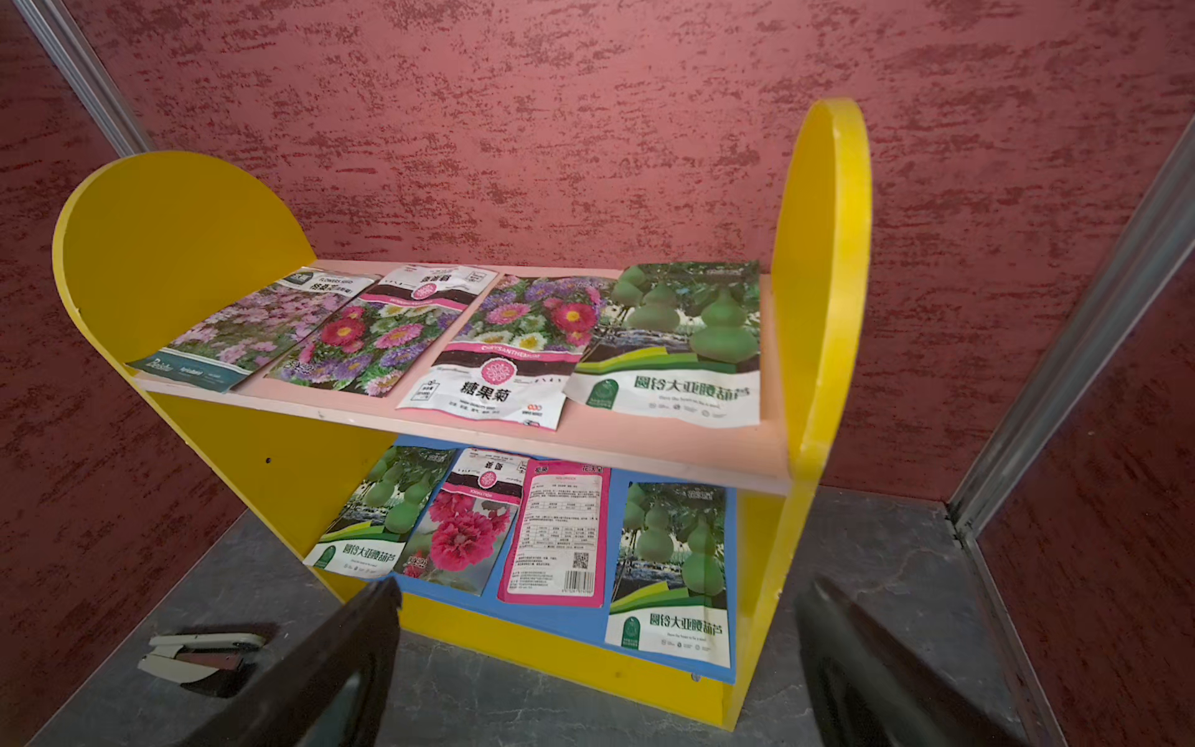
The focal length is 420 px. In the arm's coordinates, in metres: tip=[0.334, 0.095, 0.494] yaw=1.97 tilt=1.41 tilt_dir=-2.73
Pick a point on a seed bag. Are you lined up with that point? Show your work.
Seed bag: pixel (670, 361)
Spot straight below the gripper: below the image
Error right in the image ≈ 0.044 m
Error up in the image ≈ 0.178 m
Image right, in the arm's axes = (cos(yaw), sin(yaw)) = (cos(1.97), sin(1.97)) = (-0.389, 0.921)
Image up, in the arm's axes = (-sin(yaw), cos(yaw)) = (-0.921, -0.389)
Move = error right * image right + error up * image up = 0.044 * (-0.389, 0.921) + 0.178 * (-0.921, -0.389) = (-0.181, -0.029) m
New position = tip + move = (0.334, 0.095) + (-0.181, -0.029) = (0.153, 0.066) m
Distance to move = sqrt((-0.181)^2 + (-0.029)^2) = 0.183 m
Lined up (within 0.02 m)? 0.183 >= 0.02, so no
